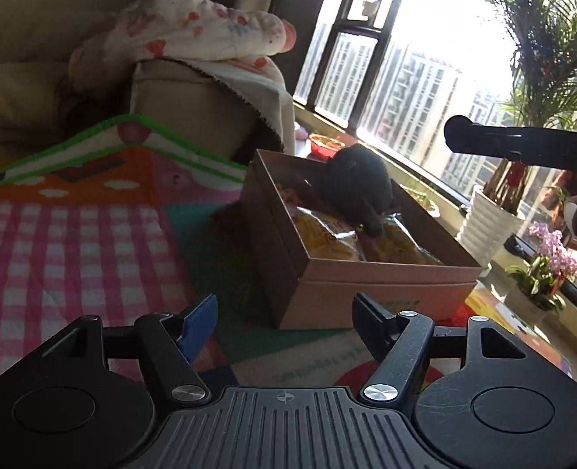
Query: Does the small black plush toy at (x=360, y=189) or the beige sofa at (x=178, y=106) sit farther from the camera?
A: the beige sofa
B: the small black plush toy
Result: A
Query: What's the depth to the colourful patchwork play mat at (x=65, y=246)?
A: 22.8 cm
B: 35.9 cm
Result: A
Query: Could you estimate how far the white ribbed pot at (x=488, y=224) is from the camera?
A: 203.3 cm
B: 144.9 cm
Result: B
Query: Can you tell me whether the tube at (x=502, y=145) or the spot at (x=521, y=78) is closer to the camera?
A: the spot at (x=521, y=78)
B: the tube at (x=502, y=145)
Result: B
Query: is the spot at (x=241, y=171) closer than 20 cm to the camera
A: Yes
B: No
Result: B
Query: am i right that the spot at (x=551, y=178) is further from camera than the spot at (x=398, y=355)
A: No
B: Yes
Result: B
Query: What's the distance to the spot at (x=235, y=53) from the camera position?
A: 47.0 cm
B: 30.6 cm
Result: A
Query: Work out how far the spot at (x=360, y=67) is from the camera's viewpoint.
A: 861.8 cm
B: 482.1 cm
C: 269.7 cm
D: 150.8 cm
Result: C
